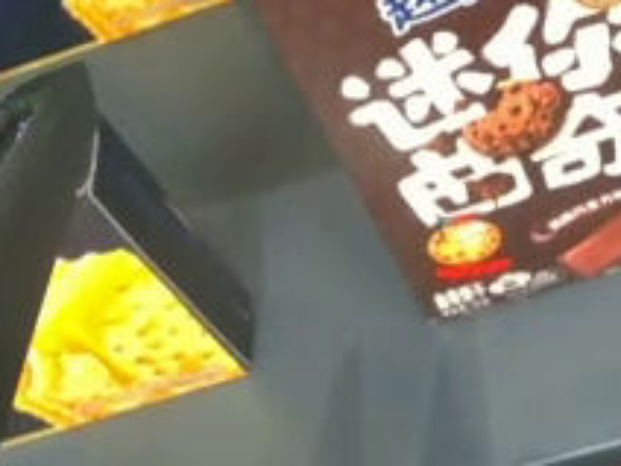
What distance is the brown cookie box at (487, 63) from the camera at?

About 0.221 meters.

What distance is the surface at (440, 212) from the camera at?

About 0.266 meters.

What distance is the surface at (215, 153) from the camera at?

About 0.400 meters.

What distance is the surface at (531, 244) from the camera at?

About 0.282 meters.

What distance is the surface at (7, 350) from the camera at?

About 0.106 meters.

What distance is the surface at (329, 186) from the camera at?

About 0.368 meters.

